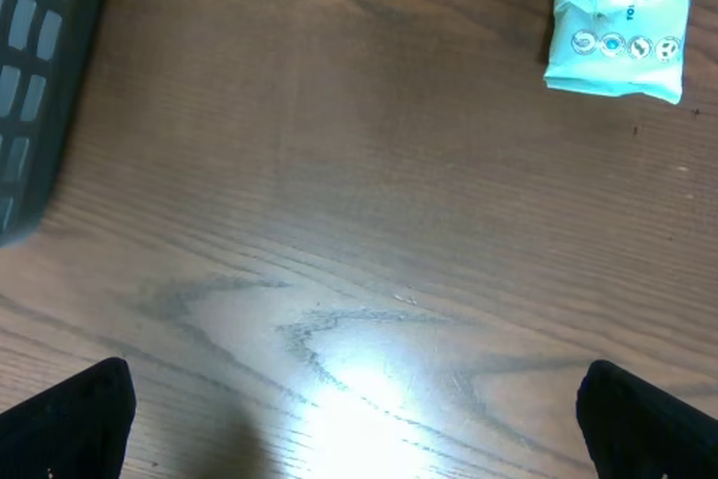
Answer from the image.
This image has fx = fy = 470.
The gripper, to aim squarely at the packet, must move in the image up.
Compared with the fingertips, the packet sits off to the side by 0.151m to the right.
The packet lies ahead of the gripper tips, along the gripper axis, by 0.214m.
